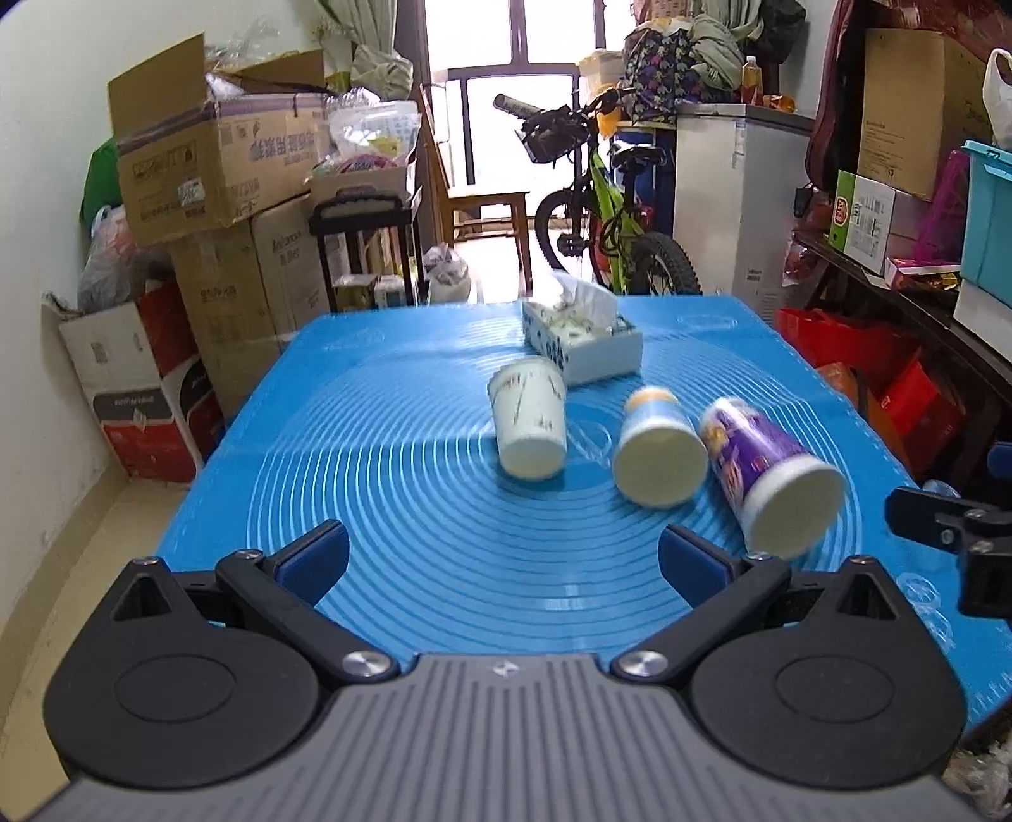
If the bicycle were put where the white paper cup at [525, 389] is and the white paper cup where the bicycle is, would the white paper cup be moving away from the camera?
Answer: yes
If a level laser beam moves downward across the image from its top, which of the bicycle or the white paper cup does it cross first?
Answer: the bicycle
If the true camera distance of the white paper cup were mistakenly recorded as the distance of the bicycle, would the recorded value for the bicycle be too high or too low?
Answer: too low
